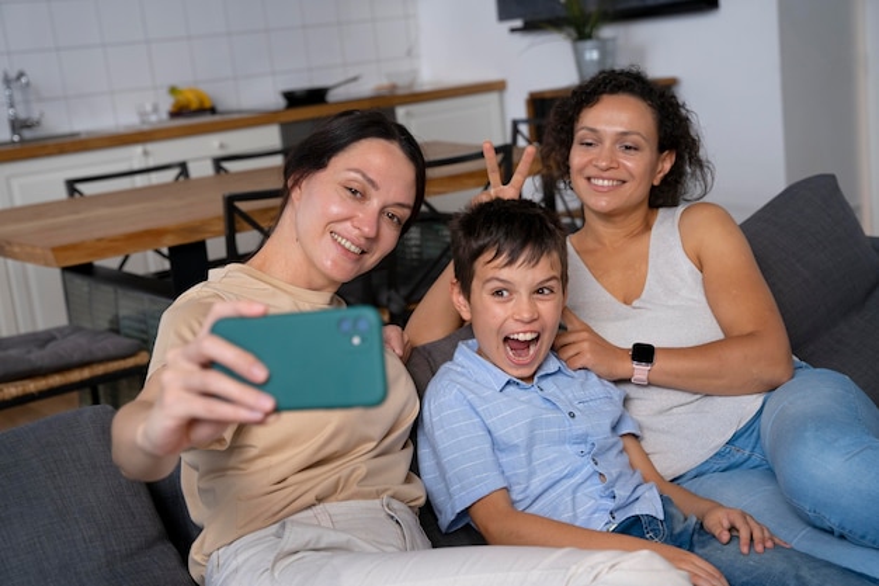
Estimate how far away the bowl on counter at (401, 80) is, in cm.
597.7
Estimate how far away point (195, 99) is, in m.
5.41
